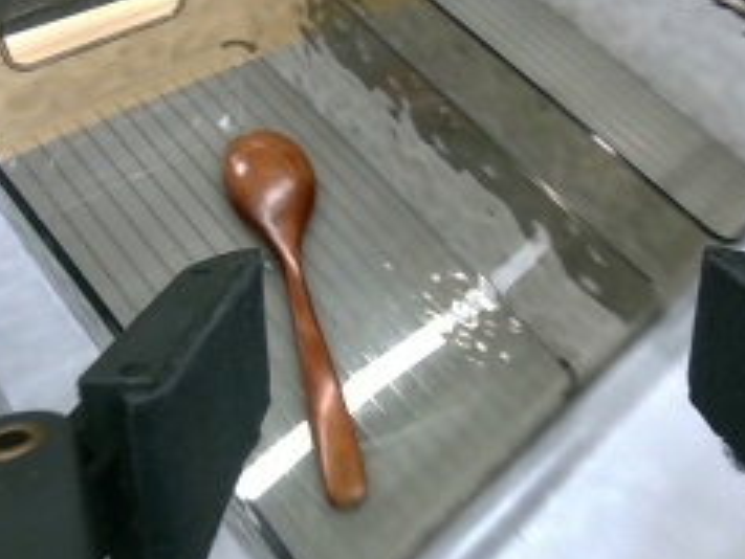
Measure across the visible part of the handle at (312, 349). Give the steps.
Physical size ≈ 10.4 cm
Edge pixels: (290, 260), (351, 503)
Size in pixels = √((351 − 290)² + (503 − 260)²) = 251 px
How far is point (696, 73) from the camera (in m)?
0.40
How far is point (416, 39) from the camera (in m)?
0.33
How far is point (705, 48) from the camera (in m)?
0.39
